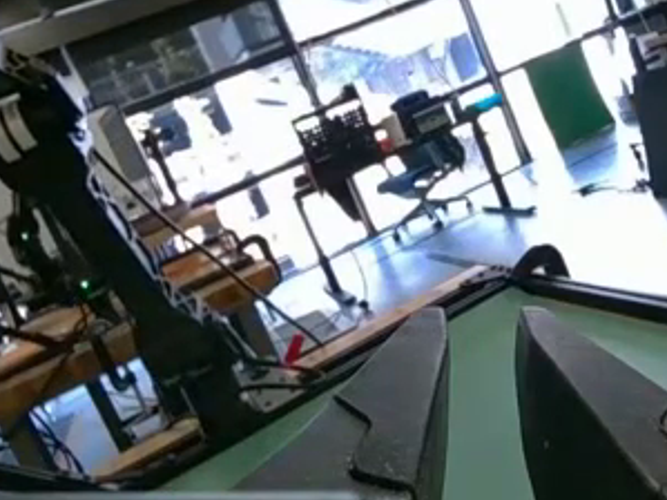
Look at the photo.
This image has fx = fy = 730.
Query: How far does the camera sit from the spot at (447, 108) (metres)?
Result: 3.559m
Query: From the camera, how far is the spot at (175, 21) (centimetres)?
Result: 387.6cm
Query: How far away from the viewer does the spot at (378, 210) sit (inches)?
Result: 150.9in
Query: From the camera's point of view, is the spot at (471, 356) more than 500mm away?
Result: yes
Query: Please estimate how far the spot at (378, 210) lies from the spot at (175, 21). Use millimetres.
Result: 1453mm
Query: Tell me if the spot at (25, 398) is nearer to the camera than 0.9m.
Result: no
